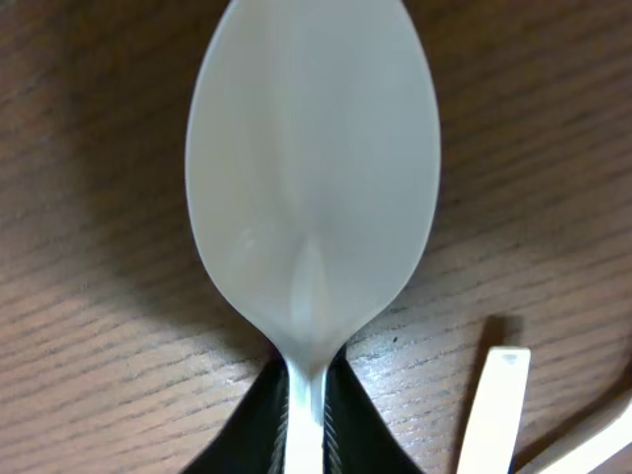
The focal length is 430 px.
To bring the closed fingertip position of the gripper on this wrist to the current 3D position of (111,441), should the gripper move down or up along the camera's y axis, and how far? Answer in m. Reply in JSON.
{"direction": "down", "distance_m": 0.018}

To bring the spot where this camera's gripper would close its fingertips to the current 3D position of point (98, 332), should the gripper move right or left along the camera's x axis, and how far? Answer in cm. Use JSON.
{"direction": "left", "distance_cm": 4.4}

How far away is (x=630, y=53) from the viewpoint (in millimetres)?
66

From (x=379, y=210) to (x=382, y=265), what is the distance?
0.01m

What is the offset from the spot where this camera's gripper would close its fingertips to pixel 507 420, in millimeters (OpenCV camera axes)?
(48, 9, 6)

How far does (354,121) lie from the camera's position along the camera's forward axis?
0.07 meters

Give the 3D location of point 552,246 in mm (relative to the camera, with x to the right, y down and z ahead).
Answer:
(45, 2, 82)

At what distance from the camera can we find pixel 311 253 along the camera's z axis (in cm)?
7.9

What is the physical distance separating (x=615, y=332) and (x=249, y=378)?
8.0 centimetres

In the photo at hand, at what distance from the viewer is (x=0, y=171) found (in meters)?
0.07

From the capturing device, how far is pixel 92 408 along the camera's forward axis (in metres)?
0.10

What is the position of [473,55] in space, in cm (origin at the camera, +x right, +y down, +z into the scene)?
(2.4, -2.8, 6.6)

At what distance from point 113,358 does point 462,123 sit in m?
0.09

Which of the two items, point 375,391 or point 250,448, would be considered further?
point 375,391

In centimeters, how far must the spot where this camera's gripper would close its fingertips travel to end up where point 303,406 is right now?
0.3

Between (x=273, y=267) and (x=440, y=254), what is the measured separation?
0.105 ft

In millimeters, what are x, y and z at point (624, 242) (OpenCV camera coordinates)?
(58, 1, 82)

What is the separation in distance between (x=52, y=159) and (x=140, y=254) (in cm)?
2.2

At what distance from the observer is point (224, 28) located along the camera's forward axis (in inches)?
2.48

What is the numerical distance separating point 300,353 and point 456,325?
1.30 inches

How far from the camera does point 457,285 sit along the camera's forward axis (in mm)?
86

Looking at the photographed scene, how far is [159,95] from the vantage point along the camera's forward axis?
6.7cm

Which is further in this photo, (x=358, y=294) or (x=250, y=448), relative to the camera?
(x=358, y=294)

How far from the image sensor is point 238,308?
0.09m

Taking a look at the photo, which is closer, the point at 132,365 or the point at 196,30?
the point at 196,30
